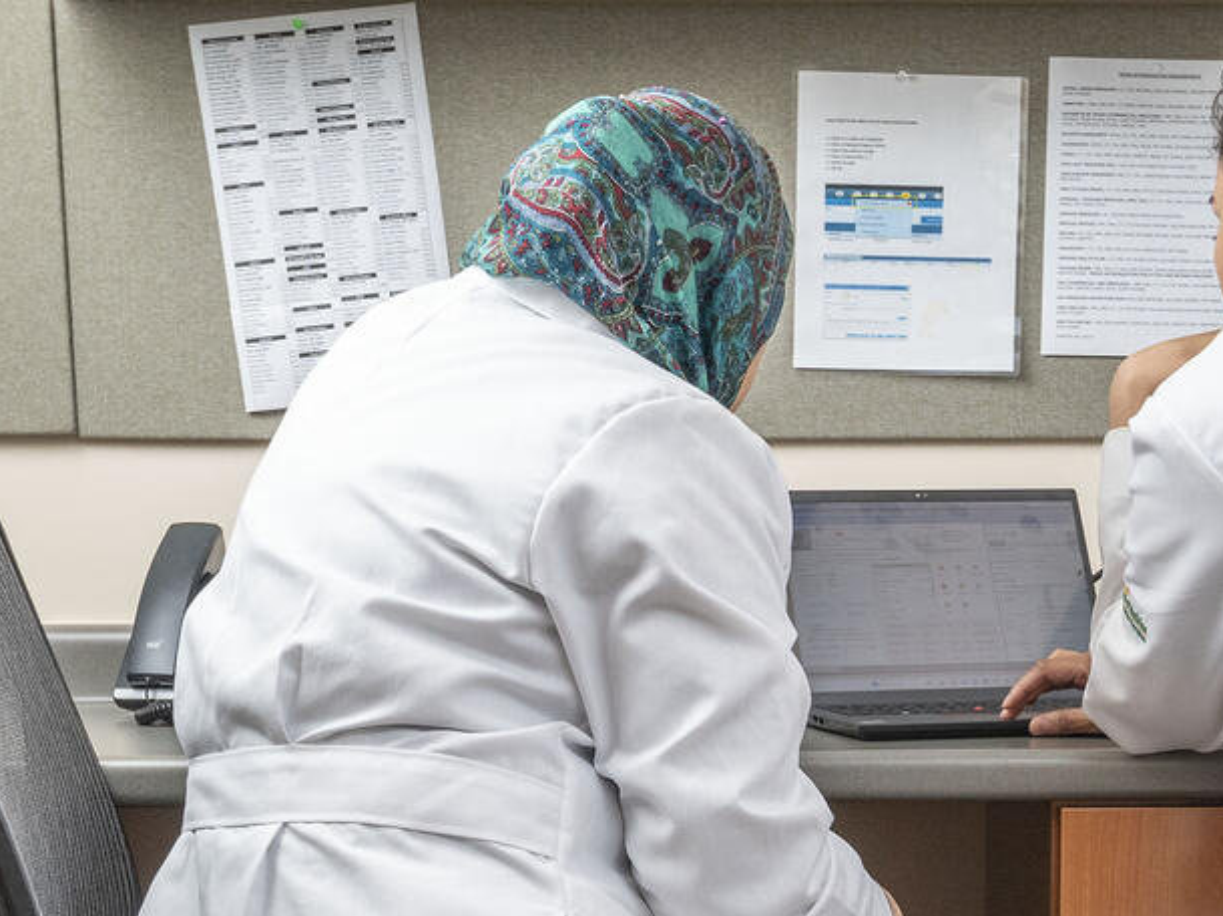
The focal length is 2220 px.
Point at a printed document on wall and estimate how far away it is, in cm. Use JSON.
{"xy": [906, 223], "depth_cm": 220.1}
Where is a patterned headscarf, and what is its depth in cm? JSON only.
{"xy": [653, 230], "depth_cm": 153.9}
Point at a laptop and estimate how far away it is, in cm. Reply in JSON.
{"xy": [932, 605], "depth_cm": 206.4}
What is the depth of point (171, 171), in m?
2.169
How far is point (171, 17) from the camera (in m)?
2.155
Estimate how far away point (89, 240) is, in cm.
217.7
